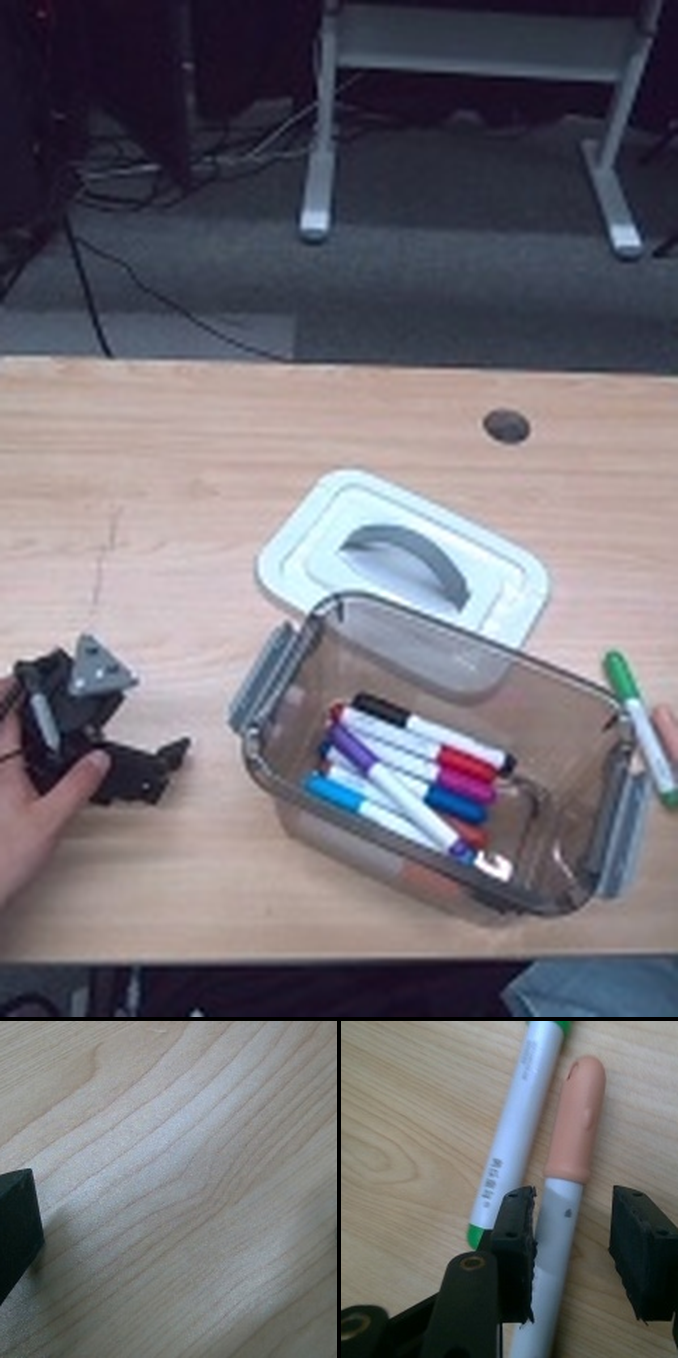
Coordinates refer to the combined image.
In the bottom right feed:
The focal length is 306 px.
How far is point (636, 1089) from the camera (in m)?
0.122
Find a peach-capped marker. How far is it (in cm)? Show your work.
Position in the image: (573, 1127)
Endpoints: (541, 1204), (577, 1211)
Size in pixels = √((577 − 541)² + (1211 − 1204)²) = 37 px
Real size ≈ 1.3 cm
Distance = focal length × real size / size in pixels = 306 × 1.3 / 37 = 10.8 cm
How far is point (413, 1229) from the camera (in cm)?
12.9
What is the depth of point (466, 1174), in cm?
12.8
